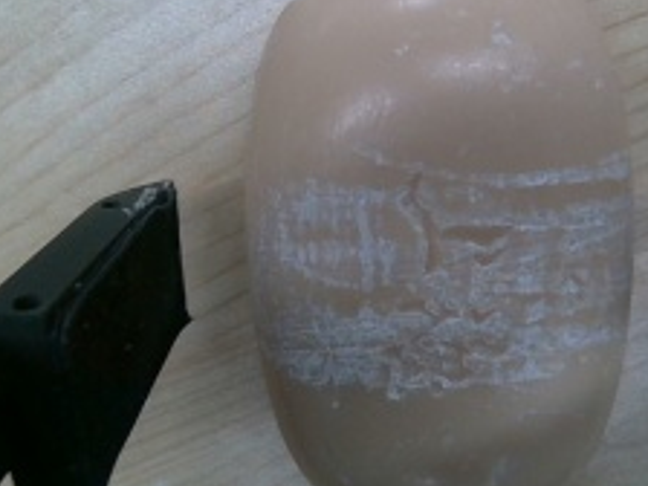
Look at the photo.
Q: In this picture, how far from the camera is the soap bar @ (x=441, y=238)?
A: 7.4 centimeters.
Q: between pixel (x=435, y=409) and pixel (x=221, y=276) which is further from camera
A: Pixel (x=221, y=276).
Q: Give me the depth of pixel (x=510, y=267).
A: 7.5 centimeters.
Q: i need the depth for pixel (x=232, y=470)
A: 12.5 centimeters.
Q: camera distance: pixel (x=591, y=337) less than pixel (x=192, y=229)? Write 1 for yes and 0 for no.
A: 1
Q: What is the distance between the camera and pixel (x=472, y=163)?
A: 7.1 centimeters.
Q: In the actual world, the soap bar @ (x=441, y=238) is how far from pixel (x=510, y=267)?
A: 0.9 centimeters.
